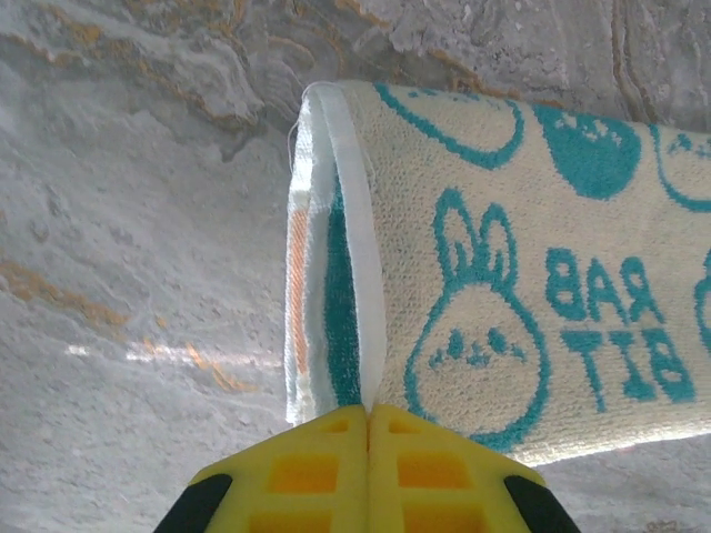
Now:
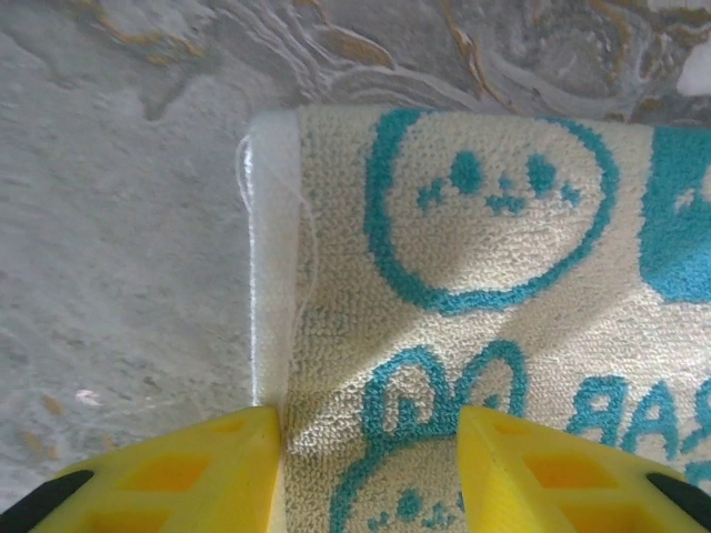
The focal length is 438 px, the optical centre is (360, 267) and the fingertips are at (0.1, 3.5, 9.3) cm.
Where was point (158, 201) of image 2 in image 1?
[227, 208]
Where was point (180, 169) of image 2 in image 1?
[240, 190]
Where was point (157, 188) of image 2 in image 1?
[226, 200]
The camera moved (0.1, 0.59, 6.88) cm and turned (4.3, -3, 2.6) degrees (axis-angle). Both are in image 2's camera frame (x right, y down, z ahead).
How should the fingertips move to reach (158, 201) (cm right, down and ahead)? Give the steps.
In image 1: (227, 208)
Lens distortion: small
Without the rotation = (227, 208) rotated by (-4.3, 3, -2.6) degrees = (251, 247)
Parallax in x = 251 - 158 = 93 px
Pixels from centre = 251 - 360 = -109 px
Depth = (focal length × move right - pixels from centre × move ahead) / parallax = (438 × 0.1 - (-109) × 6.88) / 93 = (43.8 - (-749.92)) / 93 = 793.72 / 93 = 8.5 cm
Right of the camera = (x - centre x) × depth / focal length = (158 - 360) × 8.5 / 438 = -3.9 cm
Down from the camera = (y - centre y) × depth / focal length = (201 - 267) × 8.5 / 438 = -1.3 cm
From the fingertips = (right, down, depth) - fingertips = (-3.9, -1.3, 8.5) - (0.1, 3.5, 9.3) = (-4.0, -4.8, -0.8) cm
Would closing now pinch that exact spot? no
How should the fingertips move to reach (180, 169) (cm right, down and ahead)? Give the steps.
In image 1: (240, 190)
Lens distortion: small
Without the rotation = (240, 190) rotated by (-4.3, 3, -2.6) degrees = (263, 229)
Parallax in x = 263 - 180 = 83 px
Pixels from centre = 263 - 360 = -97 px
Depth = (focal length × move right - pixels from centre × move ahead) / parallax = (438 × 0.1 - (-97) × 6.88) / 83 = (43.8 - (-667.36)) / 83 = 711.16 / 83 = 8.6 cm
Right of the camera = (x - centre x) × depth / focal length = (180 - 360) × 8.6 / 438 = -3.5 cm
Down from the camera = (y - centre y) × depth / focal length = (169 - 267) × 8.6 / 438 = -1.9 cm
From the fingertips = (right, down, depth) - fingertips = (-3.5, -1.9, 8.6) - (0.1, 3.5, 9.3) = (-3.6, -5.4, -0.7) cm
Would closing now pinch that exact spot? no
